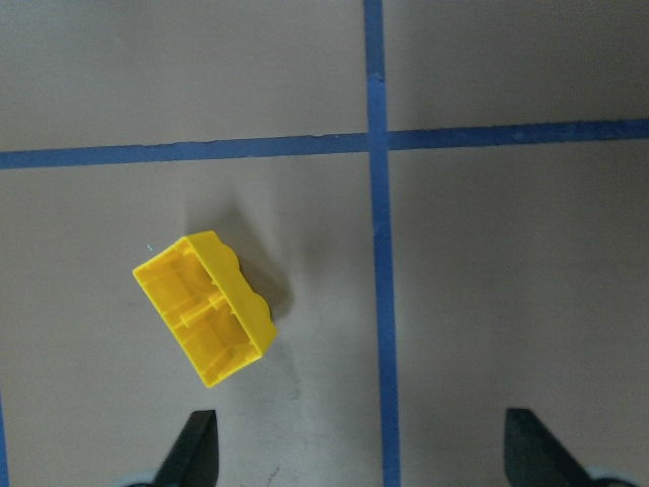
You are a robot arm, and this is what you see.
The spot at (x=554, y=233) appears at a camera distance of 0.25 m.
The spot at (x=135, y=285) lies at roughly 0.27 m from the camera.
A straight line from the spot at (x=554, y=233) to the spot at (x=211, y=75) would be 0.20 m long.
